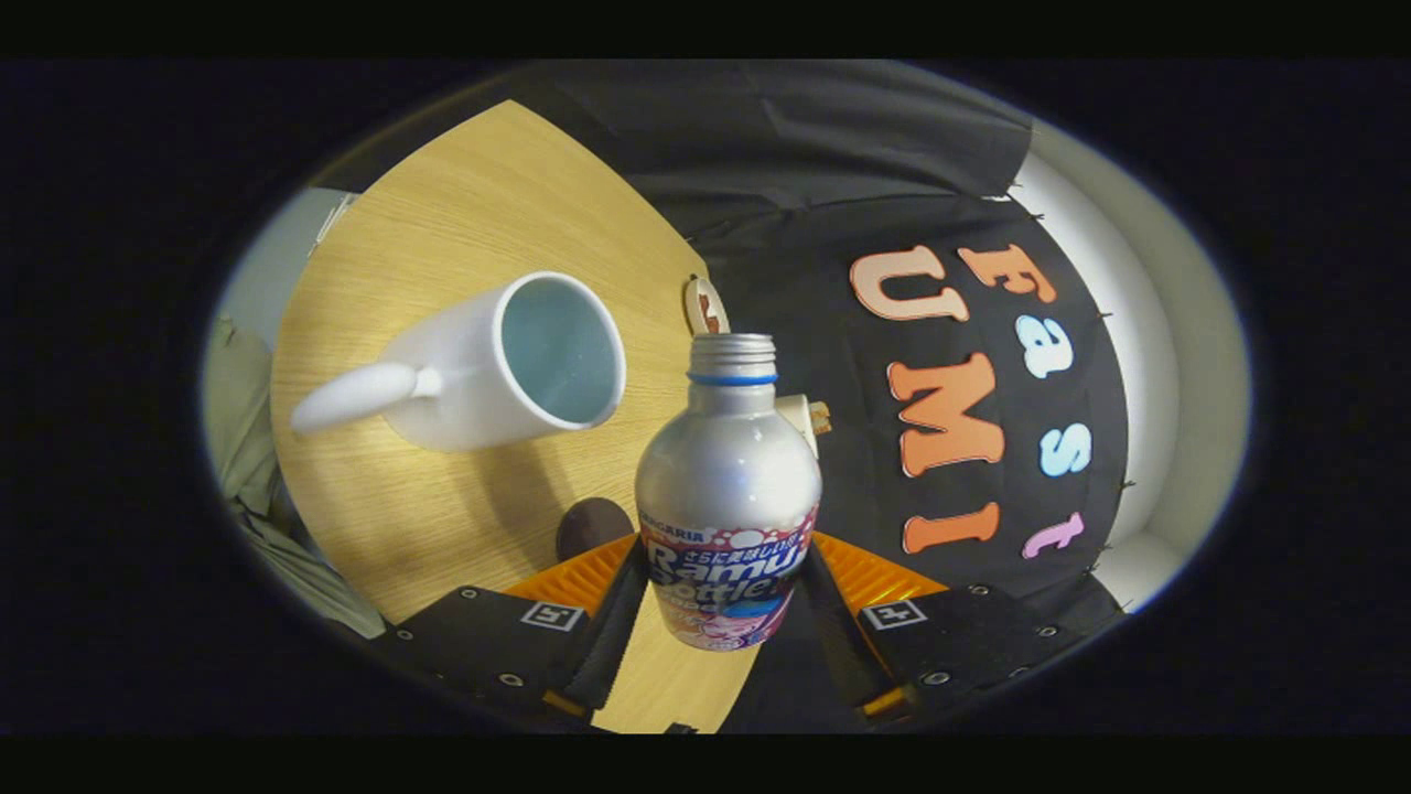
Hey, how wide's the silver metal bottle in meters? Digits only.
0.061
